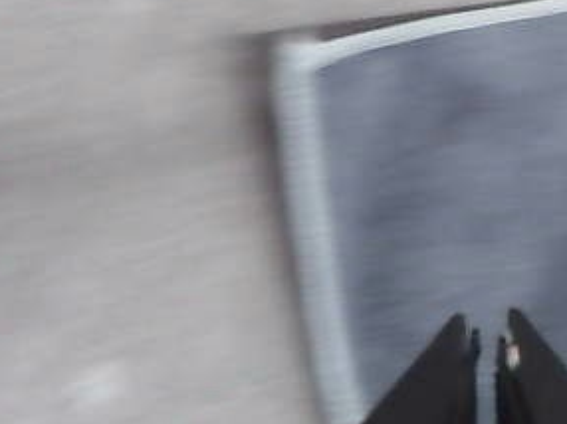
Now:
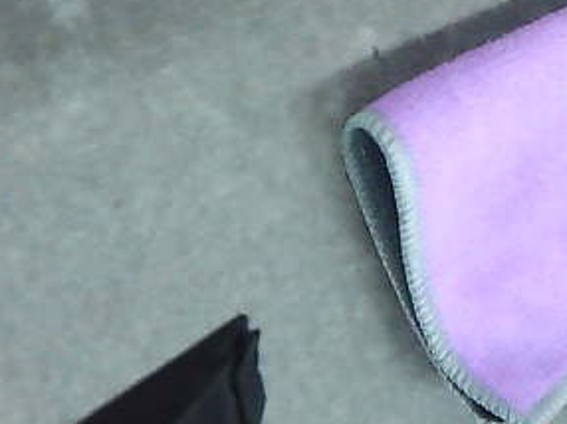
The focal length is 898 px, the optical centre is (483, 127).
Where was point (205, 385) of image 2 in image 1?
on the gripper
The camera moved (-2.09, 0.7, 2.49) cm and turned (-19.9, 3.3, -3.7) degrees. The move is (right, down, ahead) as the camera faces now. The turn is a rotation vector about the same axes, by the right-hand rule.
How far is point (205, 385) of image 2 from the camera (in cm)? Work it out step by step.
In image 1: it moves with the camera, so can't triangulate
Depth by eye ≈ 10.2 cm
